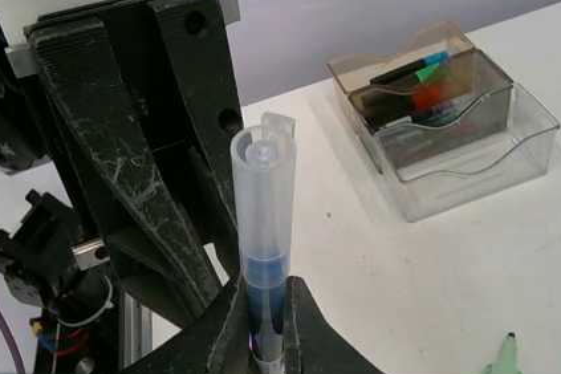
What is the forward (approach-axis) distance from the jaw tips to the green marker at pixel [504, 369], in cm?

9.3

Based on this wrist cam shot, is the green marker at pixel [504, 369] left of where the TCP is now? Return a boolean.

False

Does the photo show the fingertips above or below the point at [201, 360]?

Above

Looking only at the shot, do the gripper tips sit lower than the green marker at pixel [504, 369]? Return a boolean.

False

